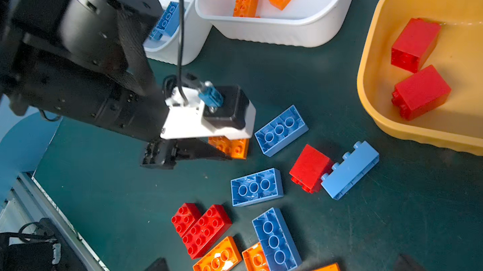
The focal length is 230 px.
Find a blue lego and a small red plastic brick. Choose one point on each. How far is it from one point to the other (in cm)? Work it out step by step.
Blue lego: pixel (338, 181), depth: about 23.9 cm
Small red plastic brick: pixel (414, 44), depth: about 24.7 cm
Offset in the image plane: about 16.3 cm
Depth offset = 24.7 - 23.9 = 0.8 cm
Straight-line distance = sqrt(offset in the image plane^2 + depth offset^2) = sqrt(16.3^2 + 0.8^2) = 16.3 cm
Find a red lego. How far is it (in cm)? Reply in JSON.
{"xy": [421, 92], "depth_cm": 23.2}
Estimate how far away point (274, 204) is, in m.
0.29
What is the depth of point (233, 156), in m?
0.32
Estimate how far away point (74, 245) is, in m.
0.42
